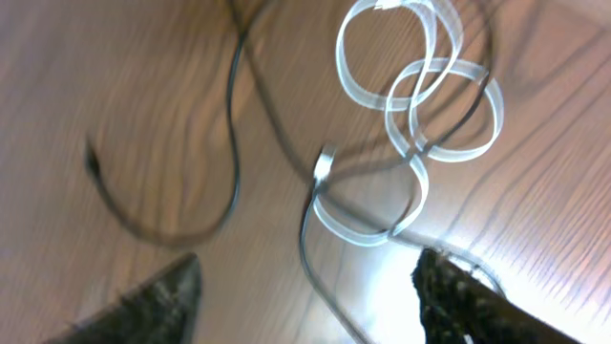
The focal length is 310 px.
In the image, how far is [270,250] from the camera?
317 mm

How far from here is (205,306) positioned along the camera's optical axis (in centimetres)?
32.9

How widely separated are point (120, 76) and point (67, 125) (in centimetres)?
7.8

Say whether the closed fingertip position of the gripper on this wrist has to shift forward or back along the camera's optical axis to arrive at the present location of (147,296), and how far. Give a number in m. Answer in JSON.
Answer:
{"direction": "back", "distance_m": 0.019}

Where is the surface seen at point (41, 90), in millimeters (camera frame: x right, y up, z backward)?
(-270, 83, -318)

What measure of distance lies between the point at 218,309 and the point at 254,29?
0.288 metres

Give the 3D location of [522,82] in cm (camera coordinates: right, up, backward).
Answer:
(20.2, 8.1, -28.2)

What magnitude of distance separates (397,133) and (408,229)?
0.095 m

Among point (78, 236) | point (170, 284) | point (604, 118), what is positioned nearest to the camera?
point (170, 284)

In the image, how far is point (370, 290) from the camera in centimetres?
31.3

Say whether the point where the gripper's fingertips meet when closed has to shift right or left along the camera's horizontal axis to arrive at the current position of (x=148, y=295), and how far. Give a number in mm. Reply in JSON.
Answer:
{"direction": "left", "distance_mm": 38}

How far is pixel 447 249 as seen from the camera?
0.995ft

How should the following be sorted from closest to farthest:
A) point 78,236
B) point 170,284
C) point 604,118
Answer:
point 170,284
point 604,118
point 78,236

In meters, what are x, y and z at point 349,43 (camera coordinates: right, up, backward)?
(0.044, 0.119, -0.291)

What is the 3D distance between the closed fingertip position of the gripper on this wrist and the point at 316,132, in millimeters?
219

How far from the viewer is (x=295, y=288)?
12.57 inches

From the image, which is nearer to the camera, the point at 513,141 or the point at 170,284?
the point at 170,284

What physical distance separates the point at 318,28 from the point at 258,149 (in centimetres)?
12.9

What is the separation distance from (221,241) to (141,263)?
0.092 meters

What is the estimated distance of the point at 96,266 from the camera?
33.3cm

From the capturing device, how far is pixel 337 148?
0.988 feet

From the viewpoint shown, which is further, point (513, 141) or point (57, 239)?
point (57, 239)

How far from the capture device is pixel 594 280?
295 millimetres

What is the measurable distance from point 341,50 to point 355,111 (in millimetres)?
59

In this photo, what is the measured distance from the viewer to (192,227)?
0.321 m

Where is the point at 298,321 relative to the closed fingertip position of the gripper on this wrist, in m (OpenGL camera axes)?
(-0.004, -0.123, -0.228)

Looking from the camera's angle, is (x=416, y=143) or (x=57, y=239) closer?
(x=416, y=143)
